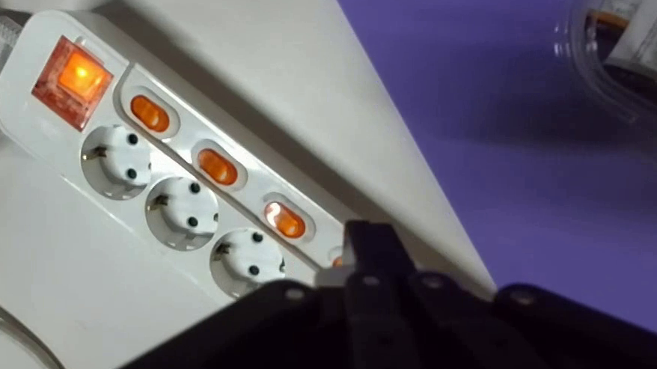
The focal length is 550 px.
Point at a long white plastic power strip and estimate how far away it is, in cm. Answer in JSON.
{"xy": [148, 148], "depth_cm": 27.2}
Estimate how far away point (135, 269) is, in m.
0.337
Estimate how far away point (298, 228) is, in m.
0.264
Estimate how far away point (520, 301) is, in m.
0.119
